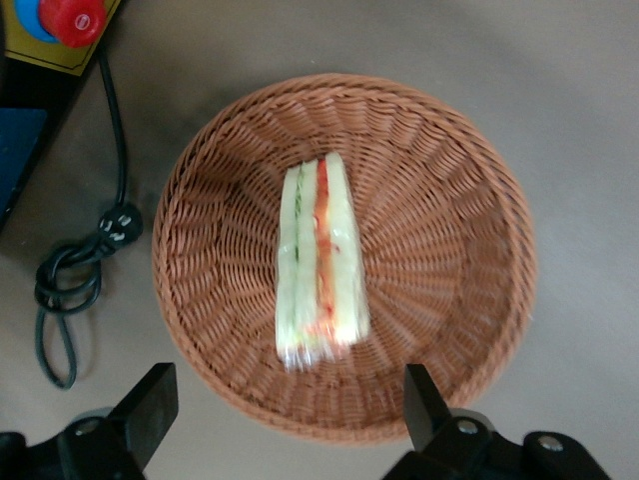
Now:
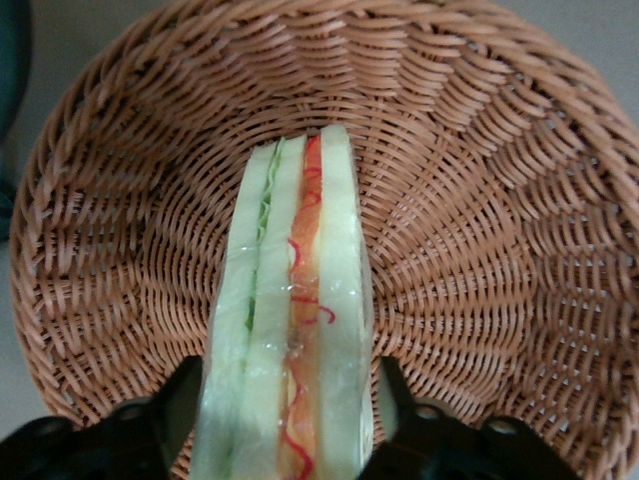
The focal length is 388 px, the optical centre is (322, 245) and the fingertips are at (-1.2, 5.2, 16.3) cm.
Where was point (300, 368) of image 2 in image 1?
[323, 273]
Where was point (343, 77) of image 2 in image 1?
[336, 125]
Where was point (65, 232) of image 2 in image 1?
[181, 228]
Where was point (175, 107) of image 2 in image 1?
[241, 150]
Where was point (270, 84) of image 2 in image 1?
[294, 132]
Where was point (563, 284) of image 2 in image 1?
[479, 235]
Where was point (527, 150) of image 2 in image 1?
[442, 157]
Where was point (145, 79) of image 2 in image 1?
[227, 138]
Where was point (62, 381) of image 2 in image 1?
[181, 320]
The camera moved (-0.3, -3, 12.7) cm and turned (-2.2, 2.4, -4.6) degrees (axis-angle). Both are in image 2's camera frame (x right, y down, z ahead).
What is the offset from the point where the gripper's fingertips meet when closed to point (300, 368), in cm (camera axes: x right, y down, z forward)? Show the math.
Match in image 1: (323, 273)
Lens distortion: small
With the camera's turn undone = (323, 273) rotated by (2.2, -2.4, 4.6) degrees = (305, 257)
Parallax in y = 257 - 368 = -111 px
Pixels from centre = 257 - 245 = 12 px
Depth = (focal length · move down - pixels from centre · move ahead) / parallax = (388 · (-3) - 12 · 12.7) / (-111) = (-1164 - 152.4) / (-111) = -1316.4 / (-111) = 11.9 cm
Right of the camera = (x - centre x) · depth / focal length = (300 - 322) · 11.9 / 388 = -0.7 cm
Down from the camera = (y - centre y) · depth / focal length = (368 - 245) · 11.9 / 388 = 3.8 cm
From the fingertips = (right, down, depth) - fingertips = (-0.7, 3.8, 11.9) - (-1.2, 5.2, 16.3) = (0.5, -1.4, -4.4) cm
Is that point where the fingertips would close? no
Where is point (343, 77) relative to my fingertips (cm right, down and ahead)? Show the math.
Match in image 1: (336, 125)
Lens distortion: small
With the camera's turn undone = (336, 125) rotated by (2.2, -2.4, 4.6) degrees = (330, 110)
Parallax in y = 110 - 77 = 33 px
Pixels from centre = 110 - 245 = -135 px
Depth = (focal length · move down - pixels from centre · move ahead) / parallax = (388 · (-3) - (-135) · 12.7) / 33 = (-1164 - (-1714.5)) / 33 = 550.5 / 33 = 16.7 cm
Right of the camera = (x - centre x) · depth / focal length = (343 - 322) · 16.7 / 388 = 0.9 cm
Down from the camera = (y - centre y) · depth / focal length = (77 - 245) · 16.7 / 388 = -7.2 cm
From the fingertips = (right, down, depth) - fingertips = (0.9, -7.2, 16.7) - (-1.2, 5.2, 16.3) = (2.1, -12.4, 0.4) cm
Is that point where the fingertips would close? no
